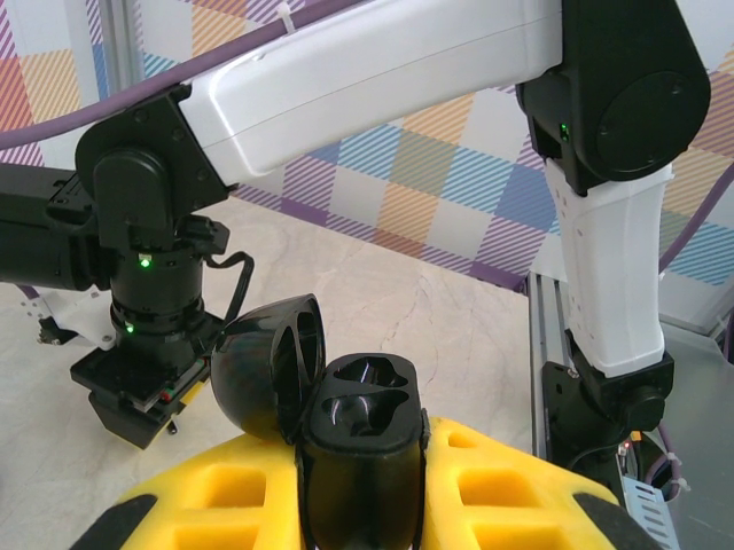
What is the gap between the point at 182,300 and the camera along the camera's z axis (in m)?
0.29

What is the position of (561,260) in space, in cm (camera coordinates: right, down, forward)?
(32.1, -2.5, 71.8)

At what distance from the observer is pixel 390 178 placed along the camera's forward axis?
726 mm

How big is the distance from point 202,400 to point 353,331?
19.2cm

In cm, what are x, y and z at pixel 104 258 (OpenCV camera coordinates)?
(-15.8, -1.1, 27.6)

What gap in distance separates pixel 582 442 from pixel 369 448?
45.1cm

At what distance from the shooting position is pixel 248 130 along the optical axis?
22.0 centimetres

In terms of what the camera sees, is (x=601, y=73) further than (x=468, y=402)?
No

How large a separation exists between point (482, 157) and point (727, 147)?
30.6 cm

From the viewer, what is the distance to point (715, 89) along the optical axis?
1.794ft

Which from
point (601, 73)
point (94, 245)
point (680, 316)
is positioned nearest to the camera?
point (601, 73)

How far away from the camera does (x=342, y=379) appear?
94 mm

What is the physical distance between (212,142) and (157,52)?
2.092 ft

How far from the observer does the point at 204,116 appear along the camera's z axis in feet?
0.69

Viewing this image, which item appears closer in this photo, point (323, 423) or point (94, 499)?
point (323, 423)

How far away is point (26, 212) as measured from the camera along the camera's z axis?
244 millimetres

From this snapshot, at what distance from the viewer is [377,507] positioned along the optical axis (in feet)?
0.22
